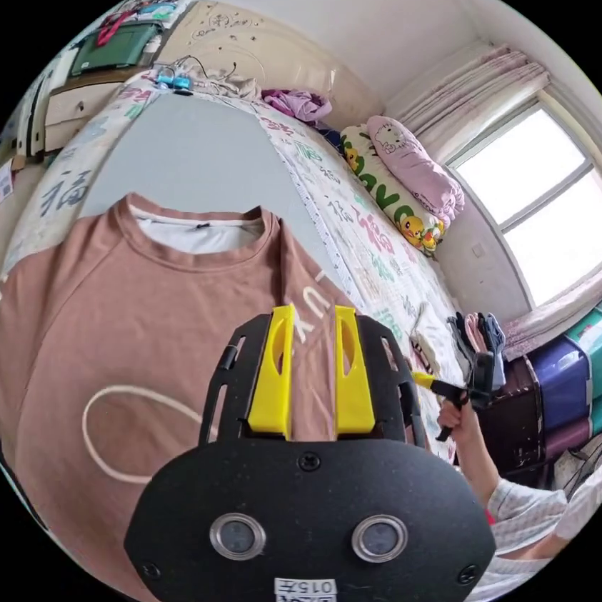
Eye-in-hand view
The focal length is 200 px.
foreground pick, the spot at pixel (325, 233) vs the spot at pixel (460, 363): the spot at pixel (325, 233)
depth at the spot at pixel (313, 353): 0.26 meters
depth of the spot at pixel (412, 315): 0.52 meters
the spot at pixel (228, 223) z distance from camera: 0.27 meters
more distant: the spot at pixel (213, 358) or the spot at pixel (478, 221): the spot at pixel (478, 221)
